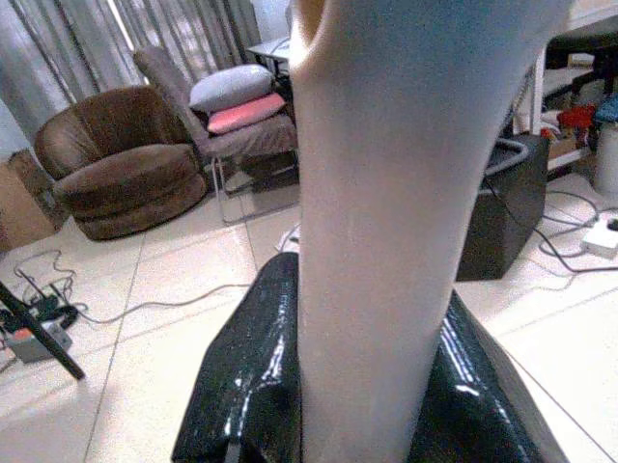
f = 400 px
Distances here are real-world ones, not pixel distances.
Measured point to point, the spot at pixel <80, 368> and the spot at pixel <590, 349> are 1366 mm apart.
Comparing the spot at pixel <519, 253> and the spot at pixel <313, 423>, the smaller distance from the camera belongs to the spot at pixel <313, 423>.
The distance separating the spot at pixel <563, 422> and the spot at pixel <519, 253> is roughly 520 mm.
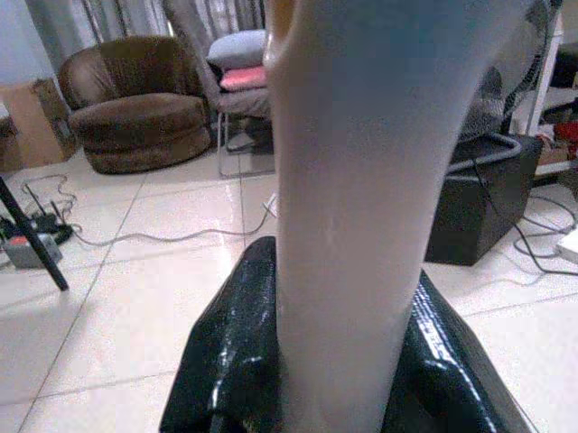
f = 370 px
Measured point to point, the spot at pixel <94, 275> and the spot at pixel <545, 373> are 1288 mm apart.
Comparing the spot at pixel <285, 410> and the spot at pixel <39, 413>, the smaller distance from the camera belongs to the spot at pixel <285, 410>.
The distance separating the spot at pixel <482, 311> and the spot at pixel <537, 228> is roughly 456 mm.
